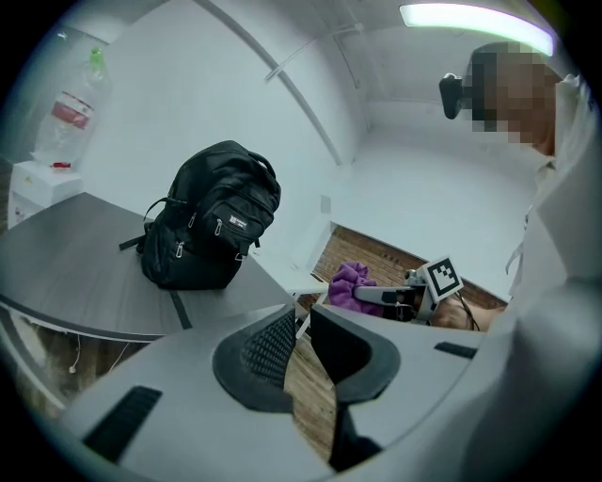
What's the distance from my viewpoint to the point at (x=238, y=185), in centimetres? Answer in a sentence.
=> The camera is separated from the point at (x=238, y=185) by 38.8 centimetres.
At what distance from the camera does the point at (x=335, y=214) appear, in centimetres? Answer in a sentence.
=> From where the picture was taken, the point at (x=335, y=214) is about 175.0 centimetres away.
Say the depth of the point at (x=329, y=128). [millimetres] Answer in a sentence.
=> Relative to the camera, the point at (x=329, y=128) sits at a depth of 1285 millimetres.
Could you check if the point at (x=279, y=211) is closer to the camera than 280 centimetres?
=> yes
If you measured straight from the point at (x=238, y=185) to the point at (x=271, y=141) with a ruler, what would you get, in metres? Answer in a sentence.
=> As the crow flies, the point at (x=238, y=185) to the point at (x=271, y=141) is 0.867 metres.
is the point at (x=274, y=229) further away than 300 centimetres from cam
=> no
